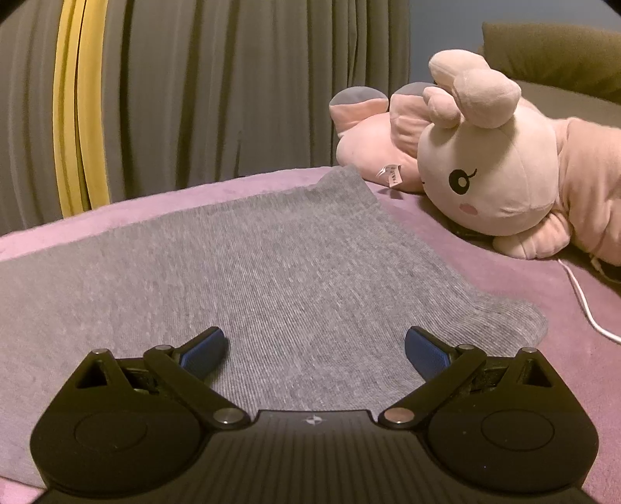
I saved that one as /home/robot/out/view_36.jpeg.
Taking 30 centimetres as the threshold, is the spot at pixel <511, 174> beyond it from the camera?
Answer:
no
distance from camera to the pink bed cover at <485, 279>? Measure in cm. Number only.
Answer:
20.1
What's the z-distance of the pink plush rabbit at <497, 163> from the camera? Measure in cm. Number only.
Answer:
21.4
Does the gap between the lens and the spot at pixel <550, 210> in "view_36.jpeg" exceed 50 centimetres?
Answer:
no
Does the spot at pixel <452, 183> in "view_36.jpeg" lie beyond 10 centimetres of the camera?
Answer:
yes
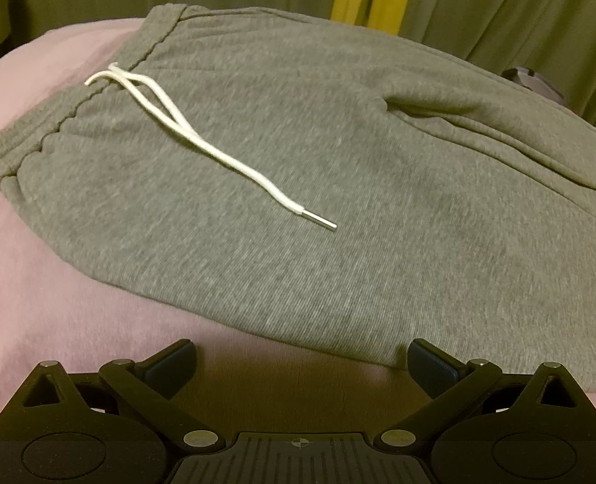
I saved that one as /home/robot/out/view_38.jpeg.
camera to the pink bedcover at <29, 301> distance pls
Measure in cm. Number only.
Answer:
16.8
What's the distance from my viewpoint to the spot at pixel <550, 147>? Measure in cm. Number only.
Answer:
29.2
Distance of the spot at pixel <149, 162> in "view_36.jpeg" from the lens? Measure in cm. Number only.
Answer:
98.1
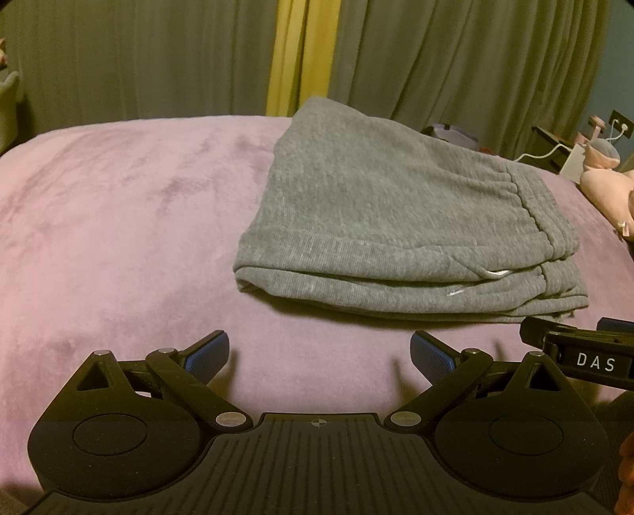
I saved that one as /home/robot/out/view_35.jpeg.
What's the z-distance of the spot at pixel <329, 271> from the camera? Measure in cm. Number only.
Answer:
19.3
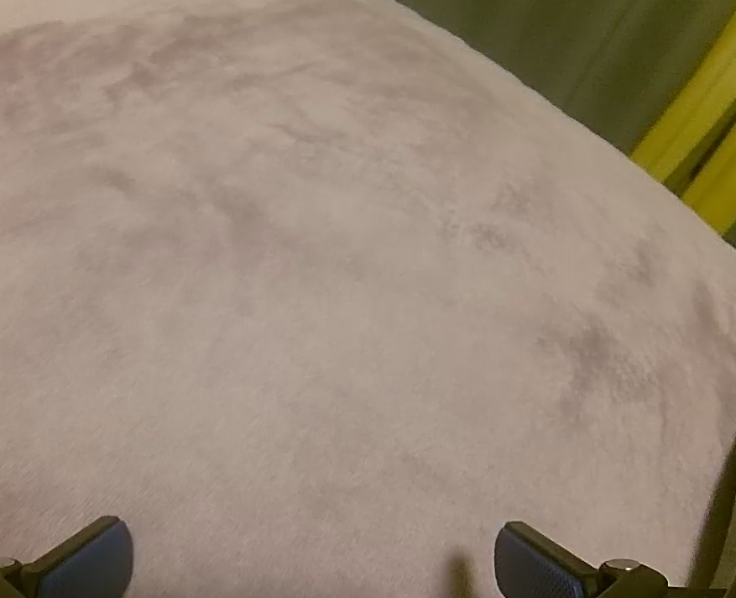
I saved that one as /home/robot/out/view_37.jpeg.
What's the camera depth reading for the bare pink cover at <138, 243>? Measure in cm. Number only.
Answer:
19.9
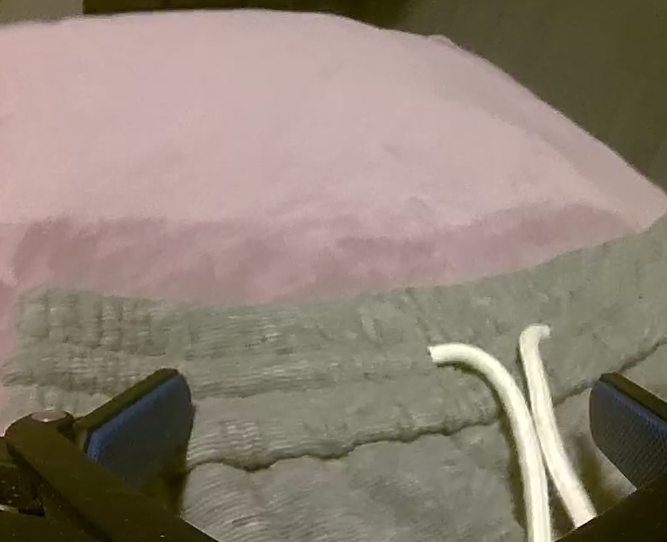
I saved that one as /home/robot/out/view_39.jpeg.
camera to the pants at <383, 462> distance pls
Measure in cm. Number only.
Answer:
18.4
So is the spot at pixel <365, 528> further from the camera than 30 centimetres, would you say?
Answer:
no
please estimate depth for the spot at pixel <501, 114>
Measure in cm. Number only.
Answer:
44.6
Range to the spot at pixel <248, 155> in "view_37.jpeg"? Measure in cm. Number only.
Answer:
25.2
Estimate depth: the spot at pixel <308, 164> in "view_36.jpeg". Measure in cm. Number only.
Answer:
130.7
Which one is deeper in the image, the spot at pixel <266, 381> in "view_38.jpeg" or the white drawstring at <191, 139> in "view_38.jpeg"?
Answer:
white drawstring at <191, 139> in "view_38.jpeg"
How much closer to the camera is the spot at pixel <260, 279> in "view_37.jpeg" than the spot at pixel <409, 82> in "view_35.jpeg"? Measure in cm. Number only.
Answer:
87.7
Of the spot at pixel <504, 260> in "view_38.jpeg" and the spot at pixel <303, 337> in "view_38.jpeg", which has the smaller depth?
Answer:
spot at pixel <303, 337> in "view_38.jpeg"
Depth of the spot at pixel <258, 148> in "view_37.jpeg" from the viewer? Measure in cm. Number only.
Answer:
25.8
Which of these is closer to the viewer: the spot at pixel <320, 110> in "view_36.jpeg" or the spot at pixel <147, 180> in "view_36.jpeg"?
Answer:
spot at pixel <147, 180> in "view_36.jpeg"
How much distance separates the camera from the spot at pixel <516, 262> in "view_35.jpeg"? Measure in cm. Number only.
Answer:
21.6
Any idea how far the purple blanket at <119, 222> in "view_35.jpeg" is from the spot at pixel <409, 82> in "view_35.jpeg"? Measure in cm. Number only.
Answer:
125.8
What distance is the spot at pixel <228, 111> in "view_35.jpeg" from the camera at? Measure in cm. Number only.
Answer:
108.6
